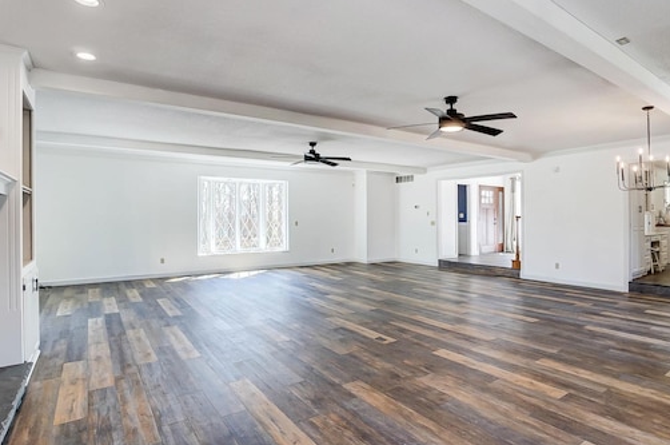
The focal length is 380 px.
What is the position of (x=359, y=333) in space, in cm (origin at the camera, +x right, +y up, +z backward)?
(29, -124, -430)

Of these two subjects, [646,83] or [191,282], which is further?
[191,282]

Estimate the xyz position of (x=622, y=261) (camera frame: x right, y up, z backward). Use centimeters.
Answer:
(496, -66, -626)

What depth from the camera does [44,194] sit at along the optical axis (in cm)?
748

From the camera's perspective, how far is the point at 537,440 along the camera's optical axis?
7.08 feet

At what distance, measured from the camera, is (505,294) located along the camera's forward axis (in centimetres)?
625

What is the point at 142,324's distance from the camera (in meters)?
4.88

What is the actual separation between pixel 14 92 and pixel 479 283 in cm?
712

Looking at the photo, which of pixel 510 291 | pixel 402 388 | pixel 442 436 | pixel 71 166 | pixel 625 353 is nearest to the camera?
pixel 442 436

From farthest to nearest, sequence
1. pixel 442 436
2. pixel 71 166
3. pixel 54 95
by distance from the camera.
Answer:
pixel 71 166, pixel 54 95, pixel 442 436

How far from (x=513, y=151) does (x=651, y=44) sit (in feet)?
15.3

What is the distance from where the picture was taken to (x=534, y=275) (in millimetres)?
7623

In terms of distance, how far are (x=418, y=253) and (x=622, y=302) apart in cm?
541

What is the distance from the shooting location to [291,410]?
2627mm

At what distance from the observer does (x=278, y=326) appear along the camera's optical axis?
4628mm

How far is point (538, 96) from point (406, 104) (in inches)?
57.2

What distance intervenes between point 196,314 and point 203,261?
3862 millimetres

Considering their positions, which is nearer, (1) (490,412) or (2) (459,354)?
(1) (490,412)

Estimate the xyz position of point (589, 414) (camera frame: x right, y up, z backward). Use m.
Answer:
(1.66, -1.25, -2.40)

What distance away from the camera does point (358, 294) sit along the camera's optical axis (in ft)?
21.2

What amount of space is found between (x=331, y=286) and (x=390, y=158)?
332 cm

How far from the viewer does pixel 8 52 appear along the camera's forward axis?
3256 mm

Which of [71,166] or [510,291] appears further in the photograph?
[71,166]
